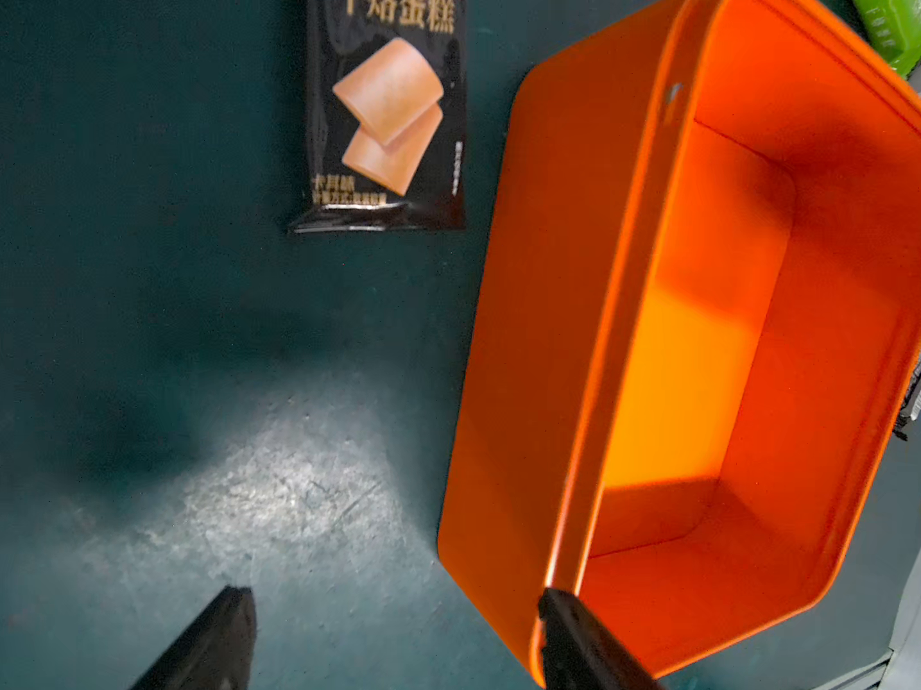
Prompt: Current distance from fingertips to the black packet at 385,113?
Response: 0.111 m

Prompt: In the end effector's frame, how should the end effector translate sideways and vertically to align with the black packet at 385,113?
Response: left by 0.004 m / up by 0.094 m

